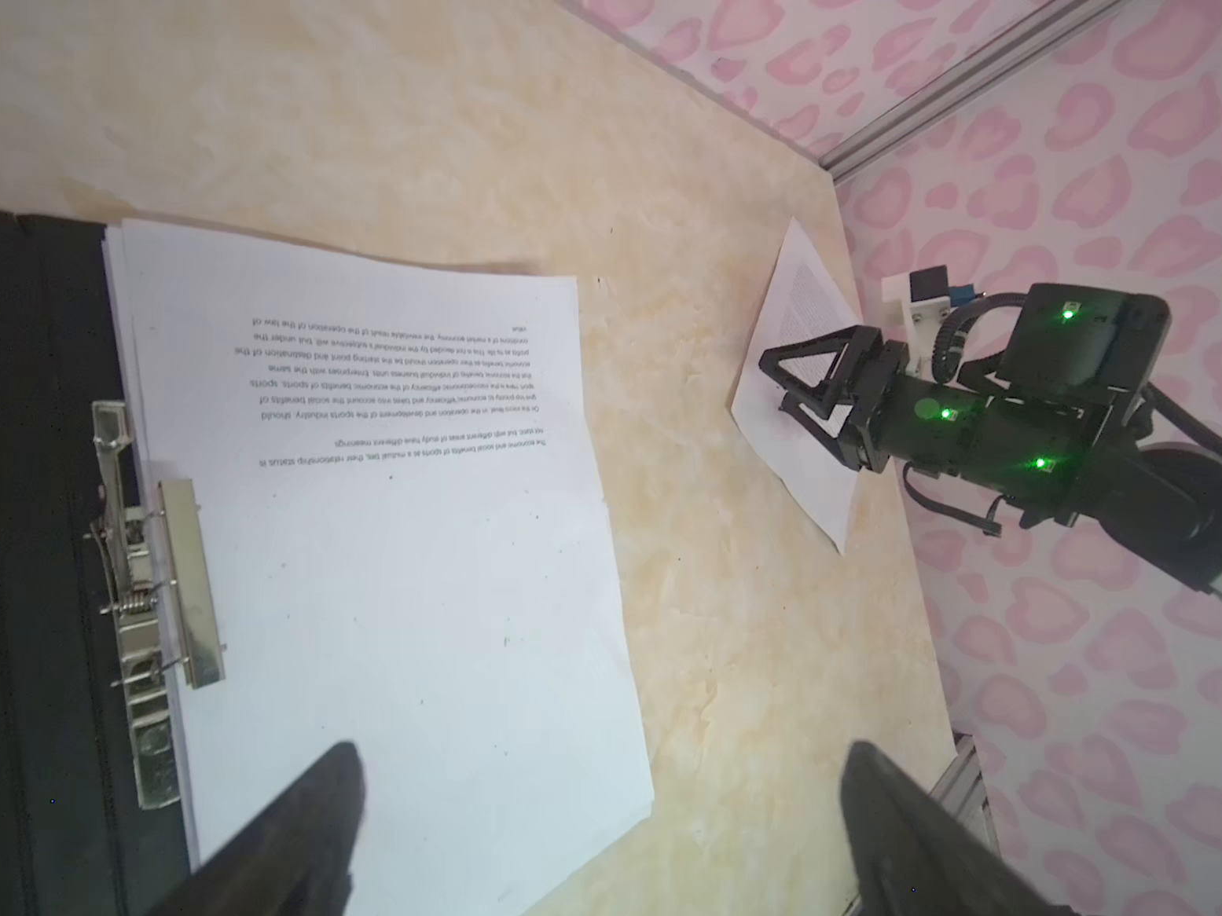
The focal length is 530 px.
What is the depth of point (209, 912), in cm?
6.1
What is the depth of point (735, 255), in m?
0.506
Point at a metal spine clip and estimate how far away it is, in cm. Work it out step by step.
Pixel: (116, 532)
Edges: (101, 608), (209, 593)
Span in the image = √((209 - 101)² + (608 - 593)²) = 109 px
Actual span ≈ 3.8 cm
Distance = focal length · actual span / span in the image = 530 · 3.8 / 109 = 18.5 cm
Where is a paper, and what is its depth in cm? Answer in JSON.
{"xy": [357, 397], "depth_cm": 25.8}
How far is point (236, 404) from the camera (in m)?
0.225
